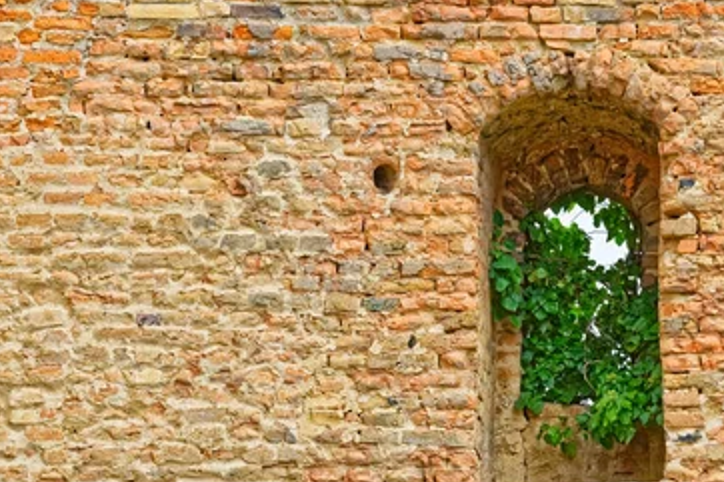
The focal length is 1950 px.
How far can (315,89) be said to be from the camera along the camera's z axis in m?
7.65

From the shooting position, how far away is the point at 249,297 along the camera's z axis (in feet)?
24.5

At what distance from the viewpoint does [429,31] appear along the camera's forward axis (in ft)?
25.2

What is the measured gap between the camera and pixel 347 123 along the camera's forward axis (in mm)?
7609

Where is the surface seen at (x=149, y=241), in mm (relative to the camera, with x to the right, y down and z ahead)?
(-821, 0, 7533)

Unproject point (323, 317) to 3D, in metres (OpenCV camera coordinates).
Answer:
(-0.15, 0.29, 7.45)

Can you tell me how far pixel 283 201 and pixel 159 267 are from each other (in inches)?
21.3

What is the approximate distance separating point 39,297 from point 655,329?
2.42 meters

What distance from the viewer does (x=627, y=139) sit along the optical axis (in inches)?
313

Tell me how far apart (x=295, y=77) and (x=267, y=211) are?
0.55m

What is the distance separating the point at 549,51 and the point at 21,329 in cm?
231

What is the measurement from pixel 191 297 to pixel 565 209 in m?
1.66

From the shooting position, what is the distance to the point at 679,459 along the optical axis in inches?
287

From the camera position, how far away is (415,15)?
7.70 meters

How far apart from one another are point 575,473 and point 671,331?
758 millimetres

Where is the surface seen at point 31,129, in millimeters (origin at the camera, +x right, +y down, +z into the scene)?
(-1294, -438, 7642)

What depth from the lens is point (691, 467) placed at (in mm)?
7275

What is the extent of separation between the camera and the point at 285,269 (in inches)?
295
